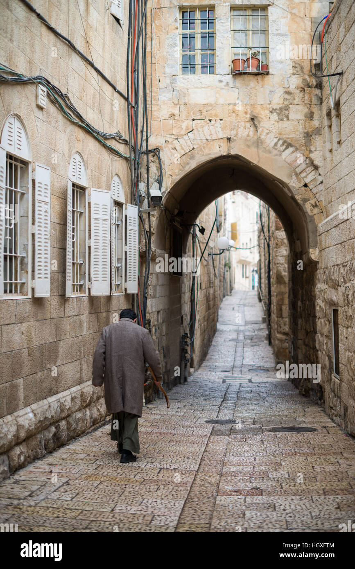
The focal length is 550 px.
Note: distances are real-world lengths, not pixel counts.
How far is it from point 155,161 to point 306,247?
264 cm

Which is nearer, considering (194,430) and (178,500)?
(178,500)

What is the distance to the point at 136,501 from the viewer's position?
3.64 m

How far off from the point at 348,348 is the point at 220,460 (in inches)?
79.8

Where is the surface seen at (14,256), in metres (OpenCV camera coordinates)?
(-1.30, -0.22, 4.35)

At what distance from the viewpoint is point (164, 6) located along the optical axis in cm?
830

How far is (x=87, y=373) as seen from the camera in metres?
5.88

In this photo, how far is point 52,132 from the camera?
4918mm

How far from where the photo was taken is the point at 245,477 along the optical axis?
4.29 meters

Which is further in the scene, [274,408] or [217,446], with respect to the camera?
[274,408]

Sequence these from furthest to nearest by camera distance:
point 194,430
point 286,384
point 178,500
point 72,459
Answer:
point 286,384 > point 194,430 > point 72,459 > point 178,500

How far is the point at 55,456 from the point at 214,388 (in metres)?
6.18

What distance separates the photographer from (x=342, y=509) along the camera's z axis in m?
3.43

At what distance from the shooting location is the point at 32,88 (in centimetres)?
448

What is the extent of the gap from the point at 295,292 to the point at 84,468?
7.15m

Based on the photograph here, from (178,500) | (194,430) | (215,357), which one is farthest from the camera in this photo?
(215,357)

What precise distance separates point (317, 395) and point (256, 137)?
3.97 m

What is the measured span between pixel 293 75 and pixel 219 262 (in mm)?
15660

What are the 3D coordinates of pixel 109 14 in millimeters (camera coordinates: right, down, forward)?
(-811, -3248, 6590)

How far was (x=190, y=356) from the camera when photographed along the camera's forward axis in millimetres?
12570

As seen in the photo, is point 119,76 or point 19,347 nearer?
point 19,347

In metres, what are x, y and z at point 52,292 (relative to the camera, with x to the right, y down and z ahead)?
(-1.12, 0.07, 4.93)

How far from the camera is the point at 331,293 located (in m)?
7.00
